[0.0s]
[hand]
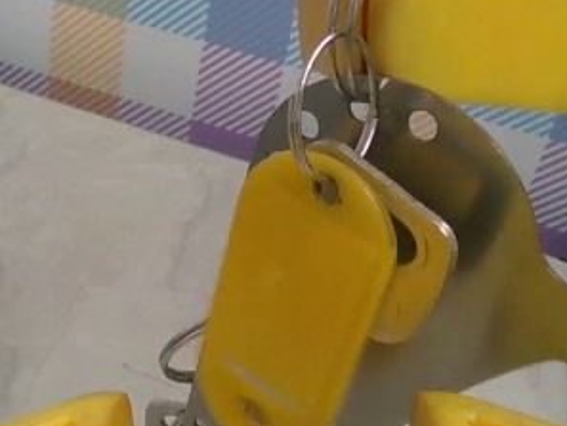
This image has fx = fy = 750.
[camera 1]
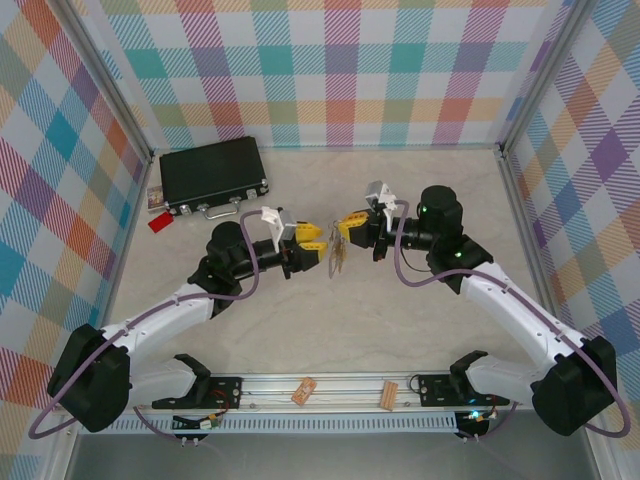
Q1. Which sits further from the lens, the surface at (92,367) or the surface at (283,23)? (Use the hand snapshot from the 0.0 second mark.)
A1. That's the surface at (283,23).

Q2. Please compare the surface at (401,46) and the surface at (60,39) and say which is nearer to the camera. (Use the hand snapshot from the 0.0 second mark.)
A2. The closer one is the surface at (401,46).

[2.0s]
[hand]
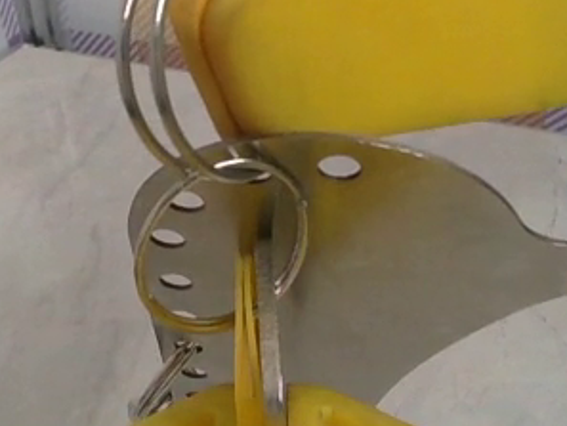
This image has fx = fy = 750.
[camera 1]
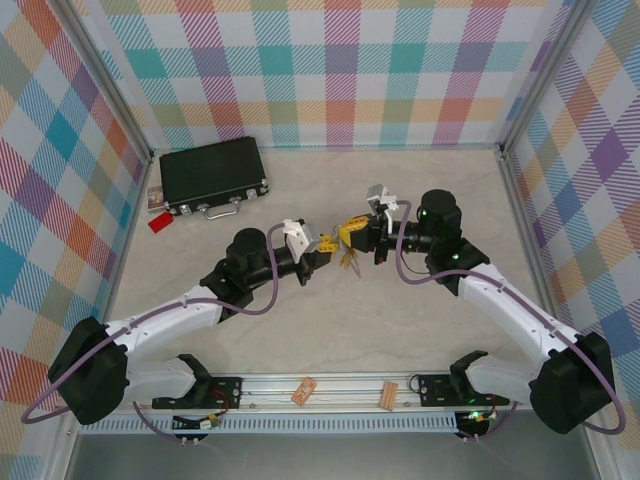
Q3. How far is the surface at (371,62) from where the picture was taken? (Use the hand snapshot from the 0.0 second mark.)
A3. I'd say 3.7 inches.

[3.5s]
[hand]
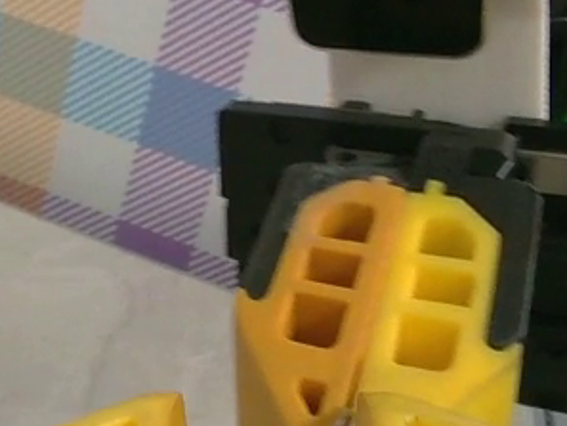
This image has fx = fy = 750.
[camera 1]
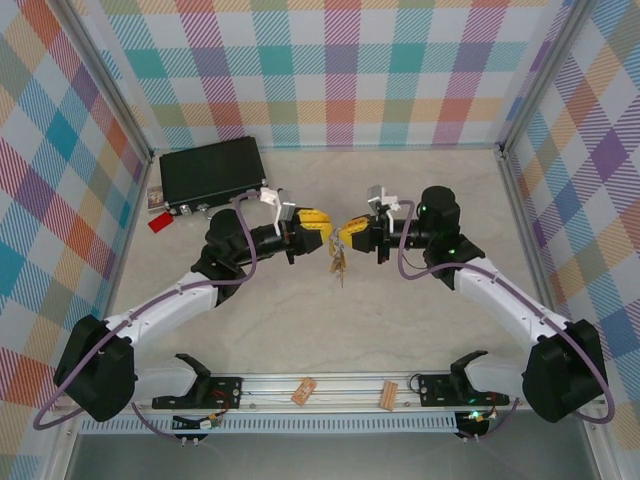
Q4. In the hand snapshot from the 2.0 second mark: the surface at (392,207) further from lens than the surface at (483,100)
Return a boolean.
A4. true

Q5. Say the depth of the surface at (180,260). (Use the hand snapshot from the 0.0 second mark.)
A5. That's 22.3 inches.

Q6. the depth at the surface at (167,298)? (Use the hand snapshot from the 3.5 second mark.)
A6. Maybe 26.7 inches.

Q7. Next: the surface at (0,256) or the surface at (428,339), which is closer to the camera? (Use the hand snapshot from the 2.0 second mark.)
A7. That would be the surface at (428,339).

